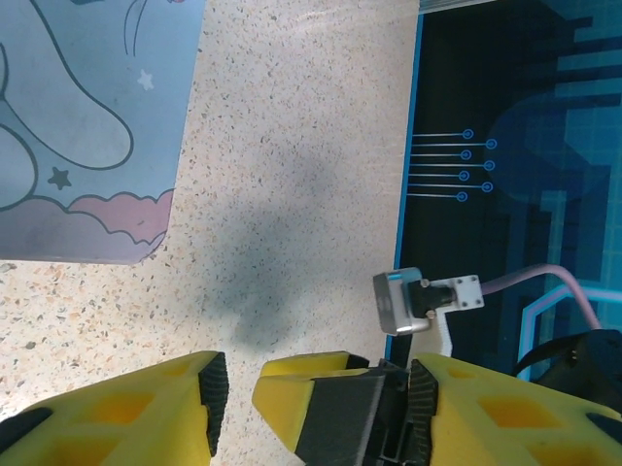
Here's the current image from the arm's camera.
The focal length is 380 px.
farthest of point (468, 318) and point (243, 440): point (468, 318)
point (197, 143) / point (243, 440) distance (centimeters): 23.8
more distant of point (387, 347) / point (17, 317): point (387, 347)
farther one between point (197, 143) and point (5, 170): point (197, 143)
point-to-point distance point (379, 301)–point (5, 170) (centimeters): 21.1
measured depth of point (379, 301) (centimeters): 25.3
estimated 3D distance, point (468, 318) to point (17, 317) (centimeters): 63.4
